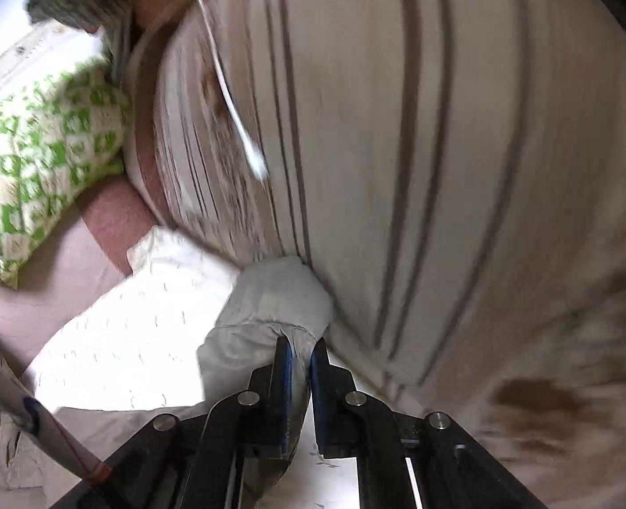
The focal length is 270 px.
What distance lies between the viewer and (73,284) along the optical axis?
32.4cm

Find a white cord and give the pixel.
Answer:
(227, 95)

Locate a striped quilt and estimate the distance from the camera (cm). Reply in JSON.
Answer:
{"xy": [434, 144], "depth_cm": 8.7}

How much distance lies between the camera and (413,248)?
0.118 m

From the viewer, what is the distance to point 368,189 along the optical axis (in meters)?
0.126

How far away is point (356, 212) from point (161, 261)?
13.90 inches

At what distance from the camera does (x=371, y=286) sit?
155 millimetres

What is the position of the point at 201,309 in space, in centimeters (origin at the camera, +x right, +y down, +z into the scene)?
(-13.3, 6.5, 30.1)

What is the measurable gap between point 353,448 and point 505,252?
0.272 ft

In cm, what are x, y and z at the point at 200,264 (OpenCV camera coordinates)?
(-15.5, 1.2, 35.5)

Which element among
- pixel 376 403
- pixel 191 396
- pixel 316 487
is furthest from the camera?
pixel 191 396

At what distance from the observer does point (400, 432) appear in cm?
6.2

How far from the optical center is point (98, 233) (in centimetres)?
34.7

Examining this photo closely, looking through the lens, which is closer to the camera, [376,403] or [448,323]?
[376,403]

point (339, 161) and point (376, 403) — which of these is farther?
point (339, 161)

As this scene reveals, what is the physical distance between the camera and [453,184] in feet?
0.295

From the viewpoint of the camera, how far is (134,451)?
0.043 meters

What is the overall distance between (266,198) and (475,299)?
156 mm

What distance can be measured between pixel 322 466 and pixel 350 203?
194mm
